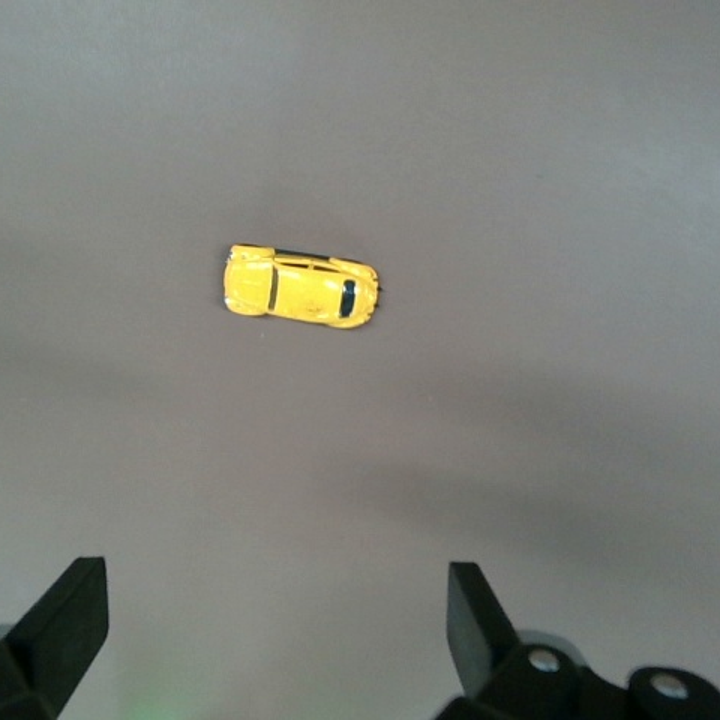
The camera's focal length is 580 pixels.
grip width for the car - 1.8in
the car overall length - 4.2in
